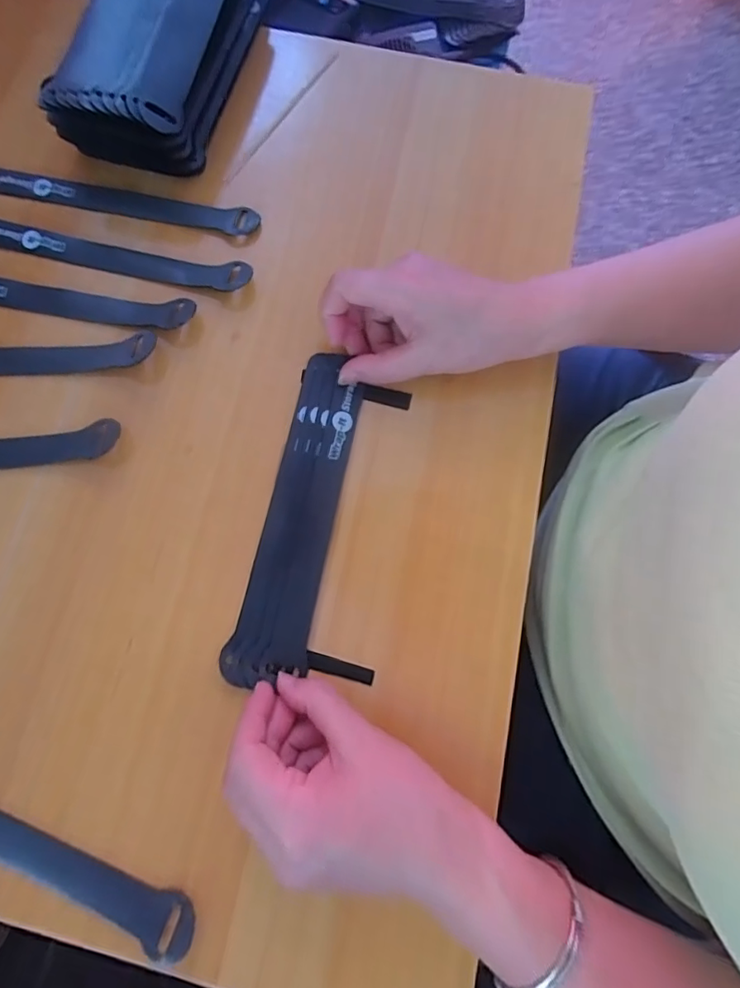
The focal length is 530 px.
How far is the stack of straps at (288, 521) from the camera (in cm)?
31.4
